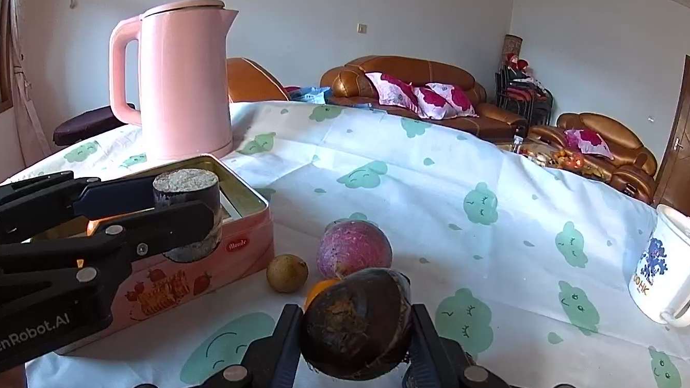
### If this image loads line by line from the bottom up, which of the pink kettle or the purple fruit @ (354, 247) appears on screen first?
the purple fruit

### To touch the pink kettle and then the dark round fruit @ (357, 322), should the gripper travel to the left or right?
right

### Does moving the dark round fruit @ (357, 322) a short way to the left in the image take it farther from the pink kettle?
no

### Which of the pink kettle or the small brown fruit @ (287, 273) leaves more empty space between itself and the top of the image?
the small brown fruit

